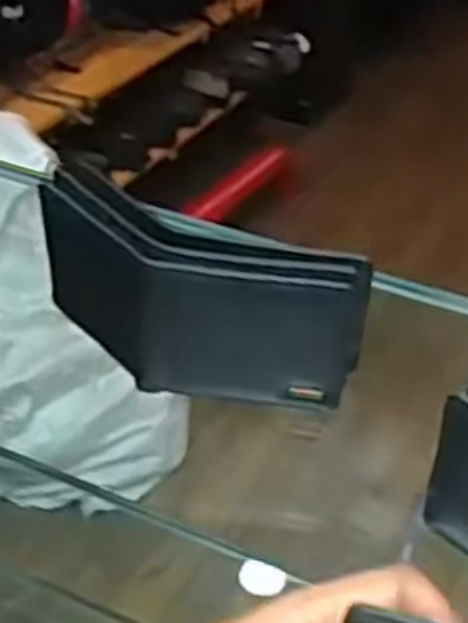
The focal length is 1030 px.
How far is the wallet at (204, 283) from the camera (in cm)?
60.9
